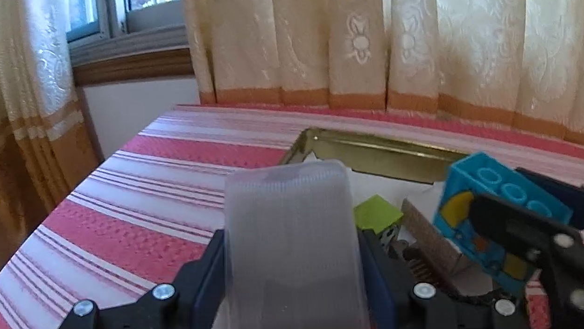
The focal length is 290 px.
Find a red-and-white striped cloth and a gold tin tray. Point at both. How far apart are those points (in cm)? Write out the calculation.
Red-and-white striped cloth: at (150, 208), depth: about 27.3 cm
Gold tin tray: at (376, 155), depth: about 29.0 cm
Offset across the image: about 24.4 cm
Depth offset = 29.0 - 27.3 = 1.7 cm
Distance = sqrt(offset across the image^2 + depth offset^2) = sqrt(24.4^2 + 1.7^2) = 24.5 cm
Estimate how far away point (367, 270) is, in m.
0.097
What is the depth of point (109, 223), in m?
0.251
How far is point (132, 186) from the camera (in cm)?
30.6
